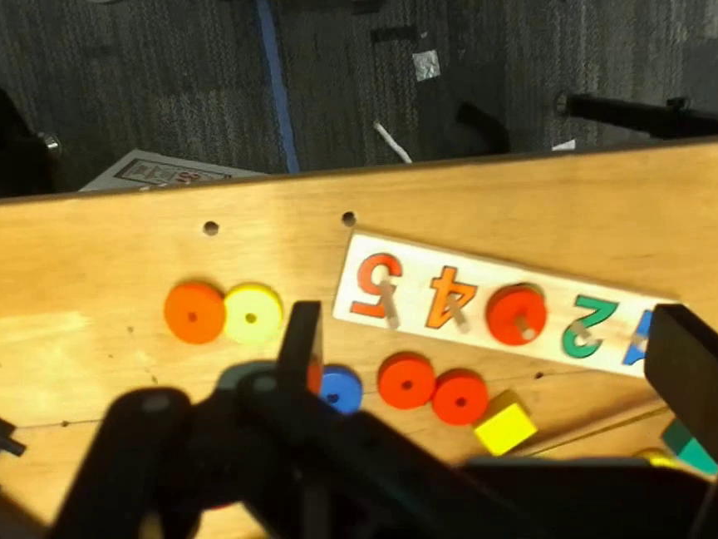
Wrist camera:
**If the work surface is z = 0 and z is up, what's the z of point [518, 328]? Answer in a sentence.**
It's 2.0 centimetres up.

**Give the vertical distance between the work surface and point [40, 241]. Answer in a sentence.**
It's 0.0 centimetres up.

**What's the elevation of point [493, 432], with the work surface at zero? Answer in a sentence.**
Its height is 1.5 centimetres.

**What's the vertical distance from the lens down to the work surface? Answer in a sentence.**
It's 34.2 centimetres up.

